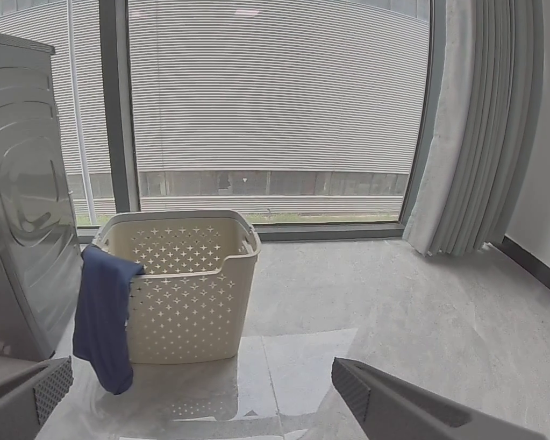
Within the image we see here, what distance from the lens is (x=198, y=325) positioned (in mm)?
611

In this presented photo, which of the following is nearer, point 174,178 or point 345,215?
point 174,178

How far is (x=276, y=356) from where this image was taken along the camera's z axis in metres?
0.76

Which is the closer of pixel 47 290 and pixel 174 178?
pixel 47 290

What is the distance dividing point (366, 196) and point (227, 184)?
0.75m

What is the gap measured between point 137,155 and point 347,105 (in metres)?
0.98

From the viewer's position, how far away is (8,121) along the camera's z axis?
0.39 m

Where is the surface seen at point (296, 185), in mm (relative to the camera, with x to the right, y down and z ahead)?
(107, -167, 1375)

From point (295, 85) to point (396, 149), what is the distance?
634mm

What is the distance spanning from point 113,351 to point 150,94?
0.99 meters

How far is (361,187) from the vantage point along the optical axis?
1480mm

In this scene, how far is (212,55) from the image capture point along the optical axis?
102.5 cm

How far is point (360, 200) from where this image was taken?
1513 mm

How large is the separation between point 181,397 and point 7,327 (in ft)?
1.56

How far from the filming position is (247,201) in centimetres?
134.1

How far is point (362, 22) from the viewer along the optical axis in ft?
3.69

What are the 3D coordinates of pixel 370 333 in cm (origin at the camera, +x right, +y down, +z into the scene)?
(32.0, 36.0, 88.2)

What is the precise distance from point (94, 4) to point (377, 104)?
130.7cm

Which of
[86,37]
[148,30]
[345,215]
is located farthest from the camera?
[345,215]

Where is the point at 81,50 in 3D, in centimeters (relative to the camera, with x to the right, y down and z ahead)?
(-70.6, -68.1, 80.2)

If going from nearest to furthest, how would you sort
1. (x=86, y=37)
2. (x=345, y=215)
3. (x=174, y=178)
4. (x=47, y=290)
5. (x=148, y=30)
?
(x=47, y=290) → (x=86, y=37) → (x=148, y=30) → (x=174, y=178) → (x=345, y=215)

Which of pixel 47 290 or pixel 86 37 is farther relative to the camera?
pixel 86 37

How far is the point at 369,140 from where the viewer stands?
137.9 centimetres
